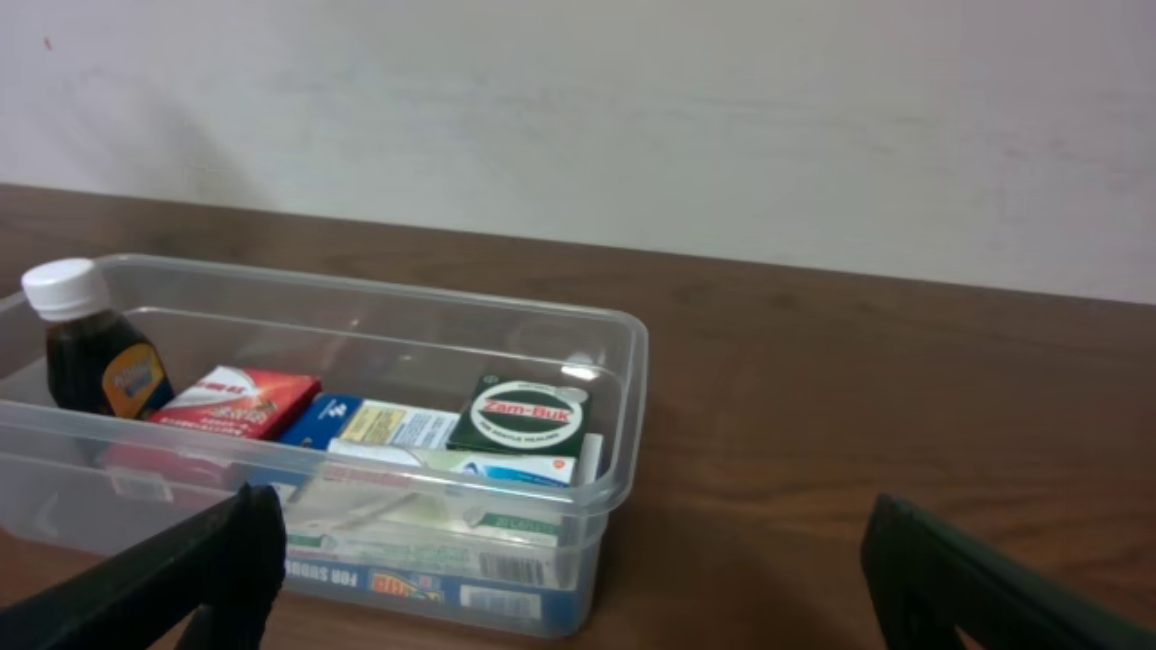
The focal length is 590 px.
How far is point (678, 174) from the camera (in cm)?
57.5
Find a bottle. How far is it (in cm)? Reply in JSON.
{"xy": [105, 371], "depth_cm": 30.4}
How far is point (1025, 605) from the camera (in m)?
0.063
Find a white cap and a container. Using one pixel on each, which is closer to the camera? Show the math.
White cap: at (65, 289), depth ≈ 28.5 cm
Container: at (400, 343), depth ≈ 34.3 cm
Depths: 28.5 < 34.3
Closer: white cap
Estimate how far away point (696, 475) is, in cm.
33.9
